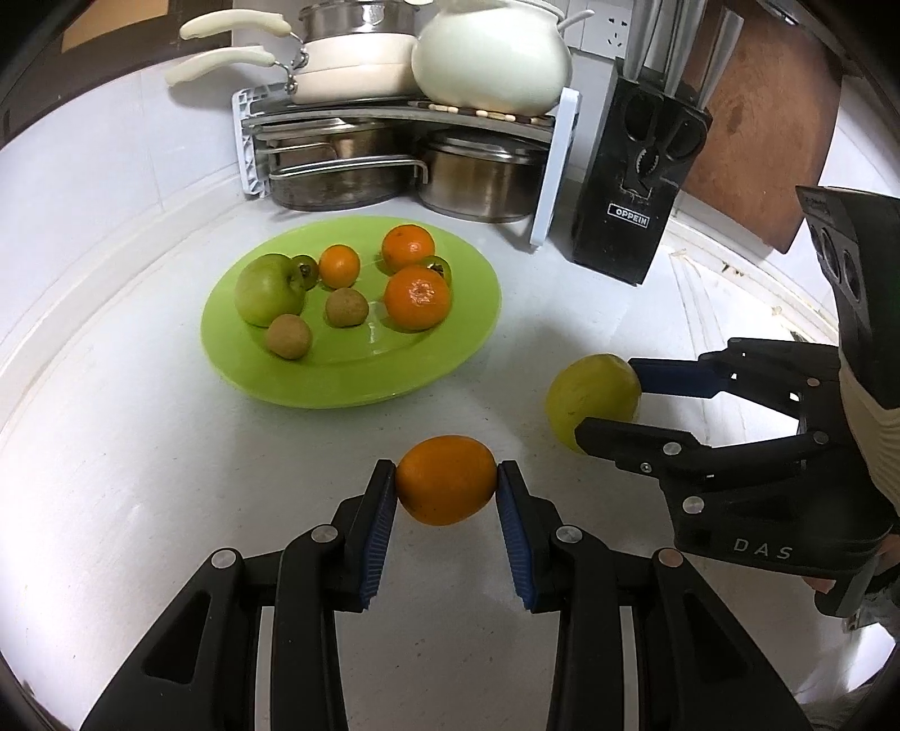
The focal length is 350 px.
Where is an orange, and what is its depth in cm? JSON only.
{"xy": [446, 479], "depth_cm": 10.4}
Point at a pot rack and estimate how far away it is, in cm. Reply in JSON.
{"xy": [394, 112], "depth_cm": 24.8}
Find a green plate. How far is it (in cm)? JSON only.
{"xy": [450, 360], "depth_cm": 19.4}
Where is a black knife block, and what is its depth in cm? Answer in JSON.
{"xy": [636, 185], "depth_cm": 24.6}
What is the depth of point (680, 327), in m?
0.277
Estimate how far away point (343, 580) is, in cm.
6.6
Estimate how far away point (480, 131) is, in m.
0.309
